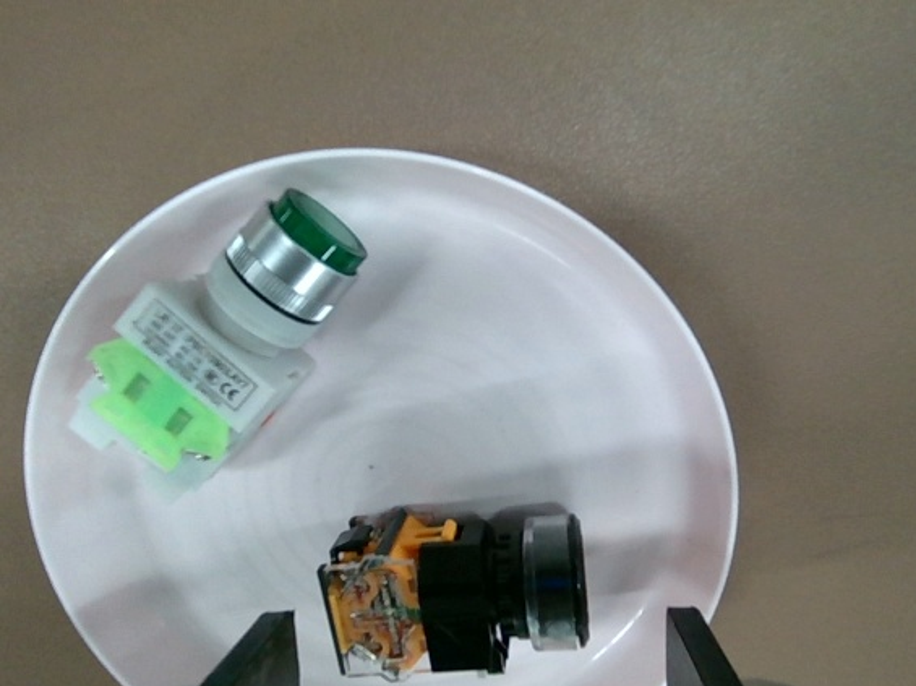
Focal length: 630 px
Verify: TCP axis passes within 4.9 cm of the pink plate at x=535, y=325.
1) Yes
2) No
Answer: 2
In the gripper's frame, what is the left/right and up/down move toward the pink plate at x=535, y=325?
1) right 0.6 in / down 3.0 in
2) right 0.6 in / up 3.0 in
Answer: 2
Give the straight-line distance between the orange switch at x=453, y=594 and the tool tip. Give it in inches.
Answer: 0.5 in
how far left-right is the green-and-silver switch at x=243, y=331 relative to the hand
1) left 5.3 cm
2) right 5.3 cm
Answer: 1
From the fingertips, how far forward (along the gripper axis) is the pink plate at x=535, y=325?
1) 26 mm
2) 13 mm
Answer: 2
